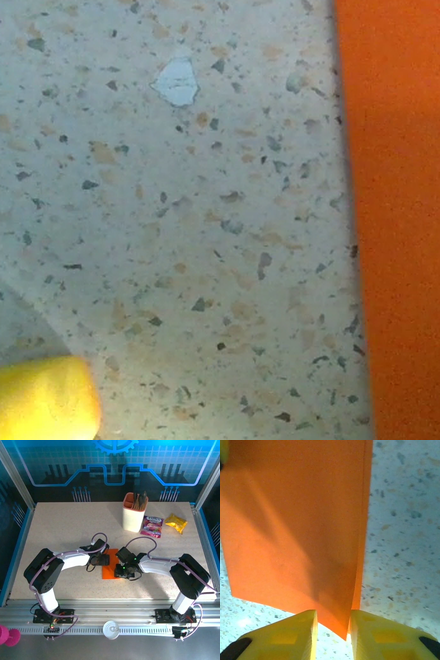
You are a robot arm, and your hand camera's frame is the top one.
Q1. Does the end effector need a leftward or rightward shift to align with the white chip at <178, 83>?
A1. left

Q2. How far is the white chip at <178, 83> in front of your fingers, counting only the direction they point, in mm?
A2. 21 millimeters

